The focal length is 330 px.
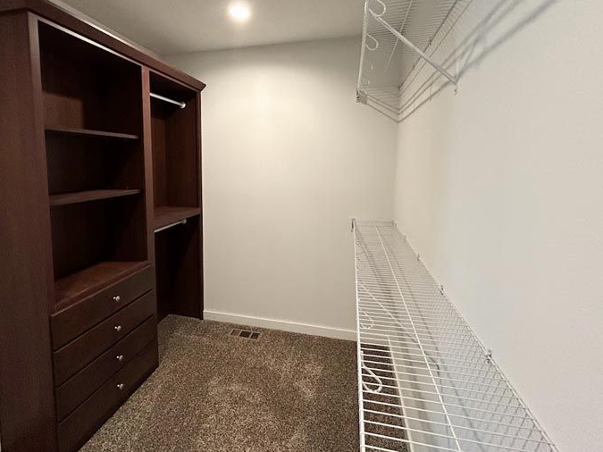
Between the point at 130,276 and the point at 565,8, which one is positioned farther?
the point at 130,276

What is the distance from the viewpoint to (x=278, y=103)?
2751mm

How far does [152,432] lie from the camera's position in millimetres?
1843

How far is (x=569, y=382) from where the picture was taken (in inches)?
21.9

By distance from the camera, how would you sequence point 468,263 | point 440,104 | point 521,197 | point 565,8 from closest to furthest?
point 565,8, point 521,197, point 468,263, point 440,104

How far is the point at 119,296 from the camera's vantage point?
1.93 meters

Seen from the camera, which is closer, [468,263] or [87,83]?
[468,263]

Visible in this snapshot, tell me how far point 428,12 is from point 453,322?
1.35 metres

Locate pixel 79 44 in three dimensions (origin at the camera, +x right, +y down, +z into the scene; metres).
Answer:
(-1.17, -0.96, 1.66)

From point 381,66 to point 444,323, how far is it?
85.1 inches

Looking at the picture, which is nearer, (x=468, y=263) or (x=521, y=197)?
(x=521, y=197)

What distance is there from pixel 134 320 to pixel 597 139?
7.55 feet

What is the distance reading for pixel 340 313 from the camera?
2.93 meters

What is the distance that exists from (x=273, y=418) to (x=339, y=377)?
0.59 meters

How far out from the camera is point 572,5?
1.82ft

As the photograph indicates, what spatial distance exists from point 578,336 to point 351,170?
2.28 metres

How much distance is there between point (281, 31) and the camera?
2.42 metres

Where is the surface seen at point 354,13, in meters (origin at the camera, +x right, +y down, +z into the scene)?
(0.35, -1.40, 2.13)

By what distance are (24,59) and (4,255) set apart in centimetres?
89

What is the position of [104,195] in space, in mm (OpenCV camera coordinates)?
(-1128, -178, 1841)

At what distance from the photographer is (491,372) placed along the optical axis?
831mm

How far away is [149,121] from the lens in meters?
2.10

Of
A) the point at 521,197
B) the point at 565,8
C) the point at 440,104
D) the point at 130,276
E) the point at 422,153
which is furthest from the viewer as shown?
the point at 130,276
